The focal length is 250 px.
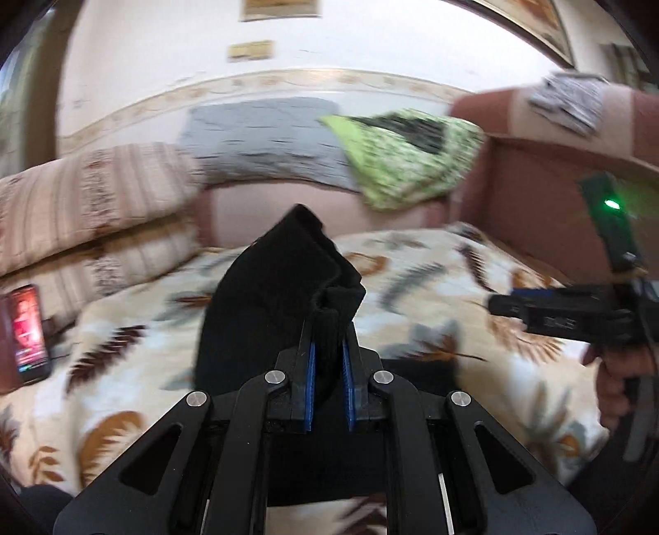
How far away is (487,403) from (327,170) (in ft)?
2.170

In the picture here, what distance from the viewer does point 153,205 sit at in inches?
15.23

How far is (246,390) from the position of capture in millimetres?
70

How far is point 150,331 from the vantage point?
31.4 cm

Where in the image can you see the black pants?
(268,296)

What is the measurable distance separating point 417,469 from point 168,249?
0.570 meters

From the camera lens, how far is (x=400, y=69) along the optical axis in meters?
0.815

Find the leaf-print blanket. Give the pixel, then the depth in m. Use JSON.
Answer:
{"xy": [412, 280], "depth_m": 0.456}

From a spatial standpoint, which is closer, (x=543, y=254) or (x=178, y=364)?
(x=178, y=364)

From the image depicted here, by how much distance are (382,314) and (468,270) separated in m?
0.266

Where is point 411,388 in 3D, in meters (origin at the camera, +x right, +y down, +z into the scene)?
(0.027, 0.038, 0.071)

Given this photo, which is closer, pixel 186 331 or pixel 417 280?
pixel 186 331

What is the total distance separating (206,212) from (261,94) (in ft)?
1.722

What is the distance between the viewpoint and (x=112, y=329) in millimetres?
287

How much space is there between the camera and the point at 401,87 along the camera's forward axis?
84.4 centimetres

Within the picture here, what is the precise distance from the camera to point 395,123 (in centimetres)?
69.6

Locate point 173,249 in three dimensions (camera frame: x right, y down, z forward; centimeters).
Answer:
(-33.5, -4.4, 48.5)

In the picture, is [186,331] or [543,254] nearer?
[186,331]

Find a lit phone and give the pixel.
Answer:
(29, 329)

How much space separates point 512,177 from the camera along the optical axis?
0.631 meters
